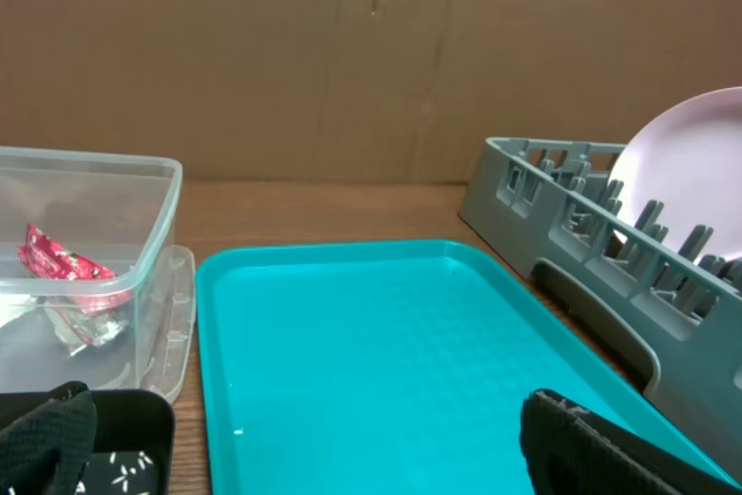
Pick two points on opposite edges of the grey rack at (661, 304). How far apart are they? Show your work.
Actual size ≈ 13.4 cm
Opposite edges: (598, 332), (701, 226)
Apparent size = sqrt((701 - 598)^2 + (332 - 226)^2) = 148 px
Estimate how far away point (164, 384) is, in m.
0.287
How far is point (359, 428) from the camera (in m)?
0.286
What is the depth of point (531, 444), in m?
0.092
